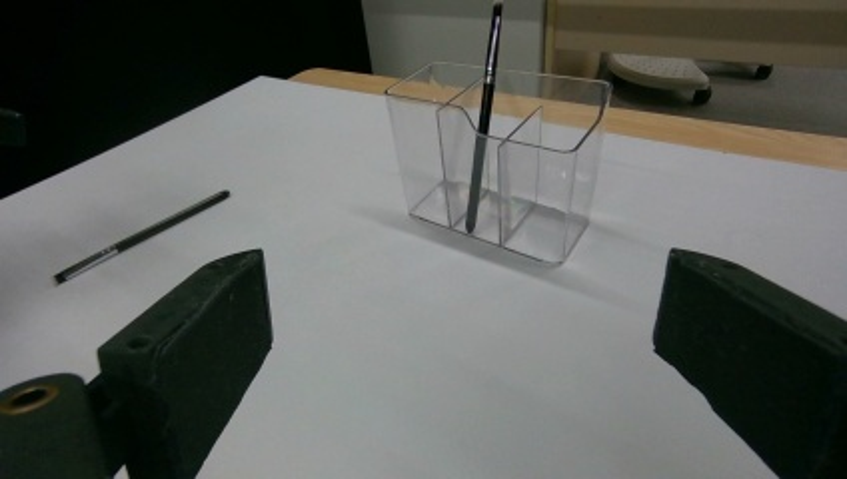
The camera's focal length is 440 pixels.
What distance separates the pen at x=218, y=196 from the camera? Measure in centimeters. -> Roughly 40 cm from the viewpoint.
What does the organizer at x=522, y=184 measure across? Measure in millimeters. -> 131 mm, roughly.
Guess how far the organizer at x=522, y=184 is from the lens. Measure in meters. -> 0.26 m or so.
